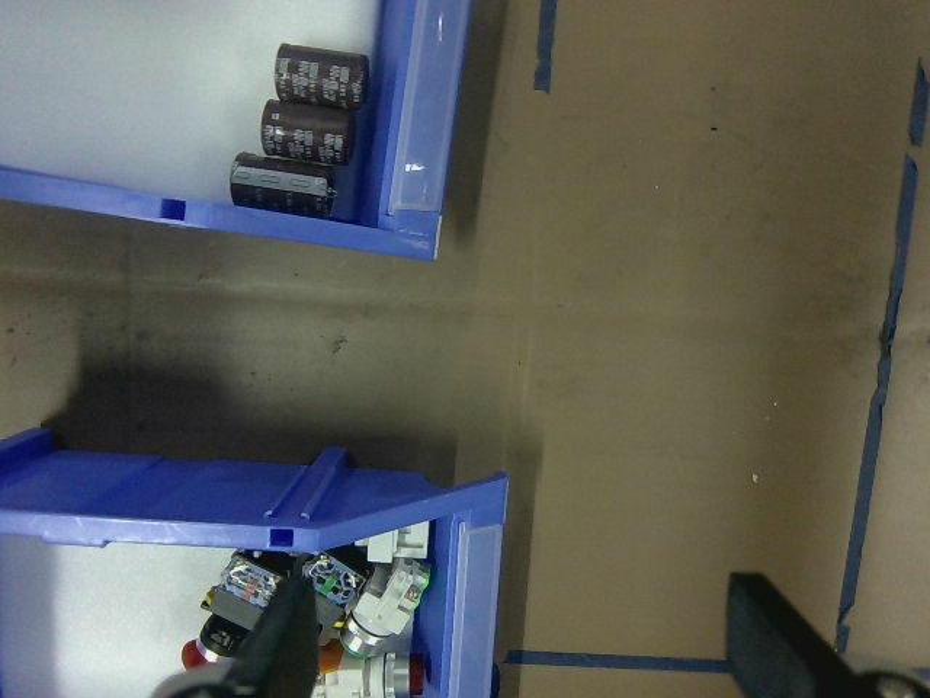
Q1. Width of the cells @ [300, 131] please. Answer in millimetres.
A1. I'd put it at 30 mm.

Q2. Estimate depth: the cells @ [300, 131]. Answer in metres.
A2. About 0.368 m.

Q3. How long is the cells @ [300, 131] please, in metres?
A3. Probably 0.051 m.

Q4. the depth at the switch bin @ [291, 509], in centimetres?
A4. Its depth is about 33.3 cm.

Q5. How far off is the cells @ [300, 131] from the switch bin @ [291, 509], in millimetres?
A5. They're about 202 mm apart.

